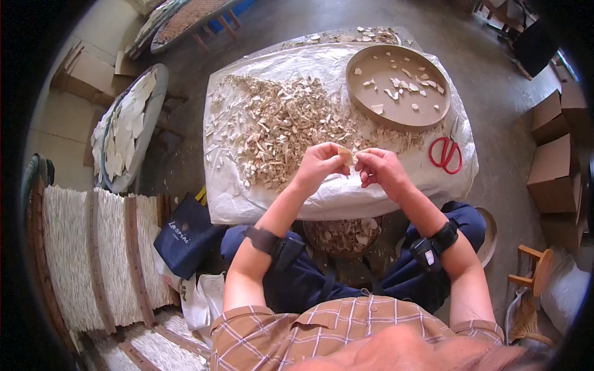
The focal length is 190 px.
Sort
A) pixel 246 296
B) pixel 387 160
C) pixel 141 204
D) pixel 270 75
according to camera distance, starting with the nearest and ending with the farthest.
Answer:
pixel 246 296 → pixel 387 160 → pixel 270 75 → pixel 141 204

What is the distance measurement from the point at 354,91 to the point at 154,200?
120.0 cm

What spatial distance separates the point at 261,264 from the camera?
1.036 ft

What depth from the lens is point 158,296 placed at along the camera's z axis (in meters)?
0.77

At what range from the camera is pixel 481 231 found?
27.1 centimetres

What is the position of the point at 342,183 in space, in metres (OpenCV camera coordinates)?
(0.075, -0.032, 0.454)

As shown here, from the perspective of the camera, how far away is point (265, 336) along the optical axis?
0.21m

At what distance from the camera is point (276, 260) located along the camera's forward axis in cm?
32.4

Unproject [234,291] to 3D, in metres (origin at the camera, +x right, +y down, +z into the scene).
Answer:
(-0.128, 0.157, 0.270)

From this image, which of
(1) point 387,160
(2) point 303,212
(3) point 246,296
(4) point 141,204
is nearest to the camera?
(3) point 246,296

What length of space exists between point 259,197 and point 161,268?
0.96 metres

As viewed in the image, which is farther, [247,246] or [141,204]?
[141,204]

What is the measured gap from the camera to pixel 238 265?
30.6 centimetres

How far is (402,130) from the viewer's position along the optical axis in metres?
0.43

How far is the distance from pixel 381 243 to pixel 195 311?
912mm

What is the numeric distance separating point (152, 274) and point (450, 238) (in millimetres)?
1359

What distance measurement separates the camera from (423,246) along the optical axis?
273mm

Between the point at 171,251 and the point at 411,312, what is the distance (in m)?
0.93

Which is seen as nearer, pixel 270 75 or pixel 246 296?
pixel 246 296

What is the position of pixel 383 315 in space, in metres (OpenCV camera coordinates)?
(0.115, 0.189, 0.244)

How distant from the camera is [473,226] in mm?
273

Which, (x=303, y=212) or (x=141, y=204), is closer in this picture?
(x=303, y=212)

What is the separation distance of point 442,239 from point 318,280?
292 mm
